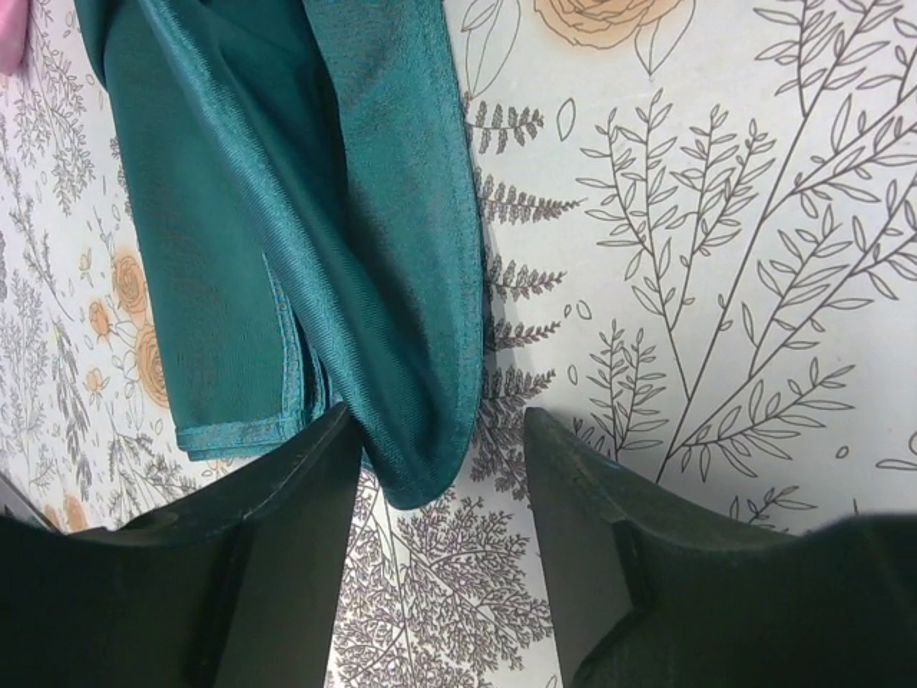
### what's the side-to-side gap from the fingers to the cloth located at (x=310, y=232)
left by 33 mm

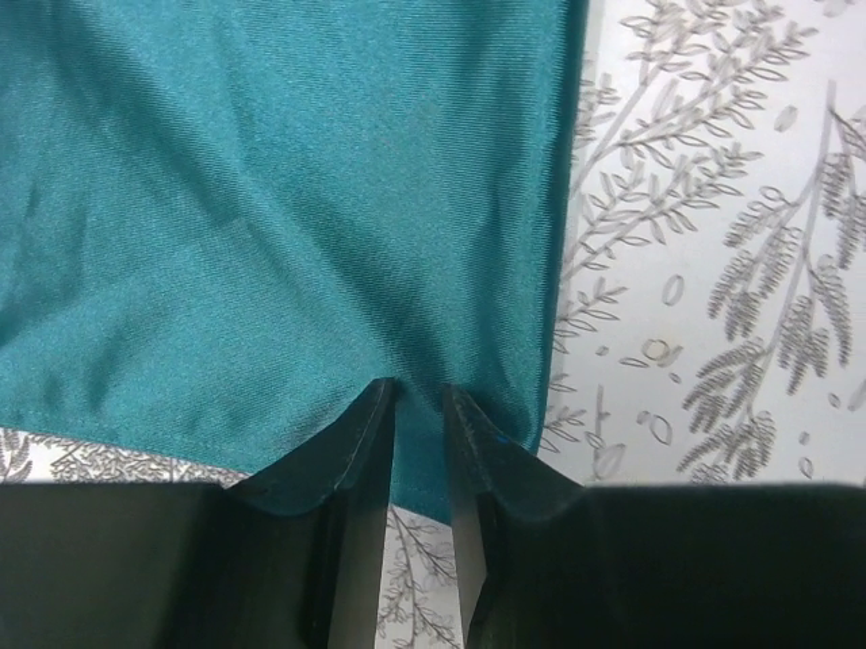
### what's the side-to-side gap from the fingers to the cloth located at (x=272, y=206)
left by 38 mm

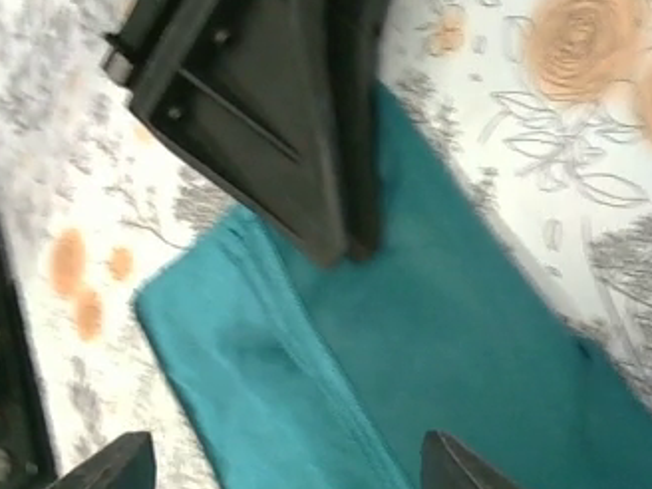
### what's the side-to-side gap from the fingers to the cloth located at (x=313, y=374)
right by 8 mm

